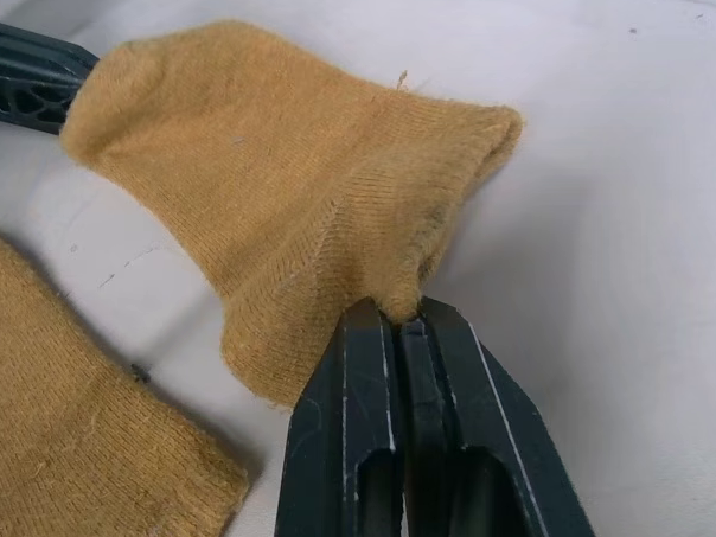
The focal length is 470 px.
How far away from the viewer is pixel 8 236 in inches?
6.02

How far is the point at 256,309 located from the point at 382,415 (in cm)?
4.6

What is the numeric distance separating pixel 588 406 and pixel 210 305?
9.4 centimetres

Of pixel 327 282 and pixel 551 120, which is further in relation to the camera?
pixel 551 120

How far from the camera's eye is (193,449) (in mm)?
100

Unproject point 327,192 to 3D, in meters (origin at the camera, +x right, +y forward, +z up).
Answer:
(-0.007, 0.115, 0.019)

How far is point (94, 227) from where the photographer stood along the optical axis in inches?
5.90

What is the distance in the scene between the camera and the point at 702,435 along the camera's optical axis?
9.5 centimetres

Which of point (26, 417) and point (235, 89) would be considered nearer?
point (26, 417)

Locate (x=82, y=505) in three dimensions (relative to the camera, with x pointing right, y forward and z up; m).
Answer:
(-0.059, 0.098, -0.051)

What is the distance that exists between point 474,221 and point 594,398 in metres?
0.051

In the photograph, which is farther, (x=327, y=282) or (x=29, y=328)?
(x=29, y=328)

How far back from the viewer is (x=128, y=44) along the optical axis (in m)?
0.142

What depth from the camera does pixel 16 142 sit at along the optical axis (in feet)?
0.577

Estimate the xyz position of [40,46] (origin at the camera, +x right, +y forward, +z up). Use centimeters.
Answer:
(-11.1, 15.9, 7.8)

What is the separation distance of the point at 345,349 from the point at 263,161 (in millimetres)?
81

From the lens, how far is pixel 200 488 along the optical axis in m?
0.095

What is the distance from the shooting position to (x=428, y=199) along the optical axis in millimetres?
100

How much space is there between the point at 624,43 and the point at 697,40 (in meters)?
0.022

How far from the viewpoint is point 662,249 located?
0.115 meters

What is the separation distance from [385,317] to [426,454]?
0.092 feet
